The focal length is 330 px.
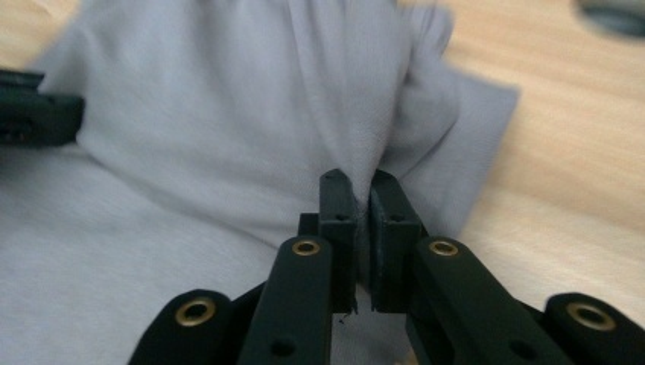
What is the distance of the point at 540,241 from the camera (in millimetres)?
112

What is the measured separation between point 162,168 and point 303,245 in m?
0.076

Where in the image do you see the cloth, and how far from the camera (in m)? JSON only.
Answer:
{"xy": [228, 114], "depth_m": 0.129}

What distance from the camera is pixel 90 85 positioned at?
143 millimetres

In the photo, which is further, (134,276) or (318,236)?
(134,276)

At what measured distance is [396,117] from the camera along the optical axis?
4.53 inches

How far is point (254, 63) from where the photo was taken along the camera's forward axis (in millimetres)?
145

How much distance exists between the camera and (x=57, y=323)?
0.323 ft

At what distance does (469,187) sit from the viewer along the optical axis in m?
0.099

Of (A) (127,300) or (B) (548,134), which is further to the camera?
(B) (548,134)

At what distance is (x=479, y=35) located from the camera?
0.157 m

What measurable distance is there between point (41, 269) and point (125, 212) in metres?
0.031

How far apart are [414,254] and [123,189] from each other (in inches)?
4.38

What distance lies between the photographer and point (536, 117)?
0.436ft

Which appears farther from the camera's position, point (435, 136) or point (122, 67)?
point (122, 67)

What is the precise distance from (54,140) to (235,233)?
86 millimetres

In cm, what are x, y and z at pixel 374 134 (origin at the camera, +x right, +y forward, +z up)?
(1.6, 10.1, 1.5)

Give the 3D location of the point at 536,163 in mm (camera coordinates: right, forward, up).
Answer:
(81, 124, 7)
